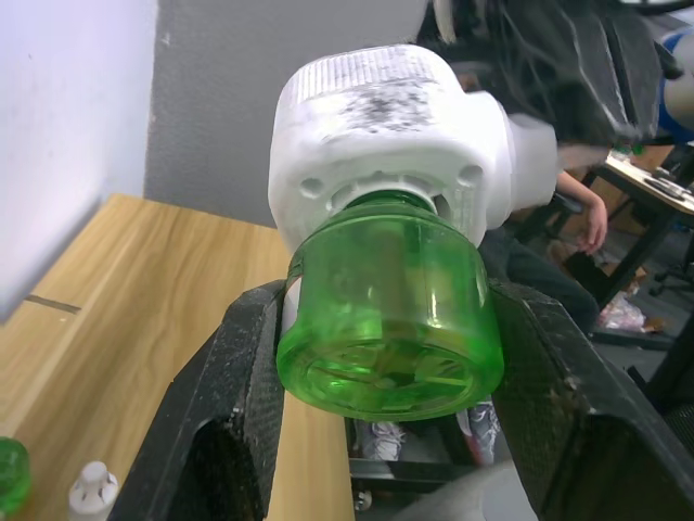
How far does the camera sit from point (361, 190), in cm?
9.3 centimeters.
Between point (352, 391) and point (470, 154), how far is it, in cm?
5.4 centimeters.
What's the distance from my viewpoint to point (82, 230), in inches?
19.8 inches.
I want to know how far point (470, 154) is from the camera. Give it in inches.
3.5 inches.
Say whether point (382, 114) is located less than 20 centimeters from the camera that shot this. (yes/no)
Yes.
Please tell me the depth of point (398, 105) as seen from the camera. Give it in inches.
3.6 inches.
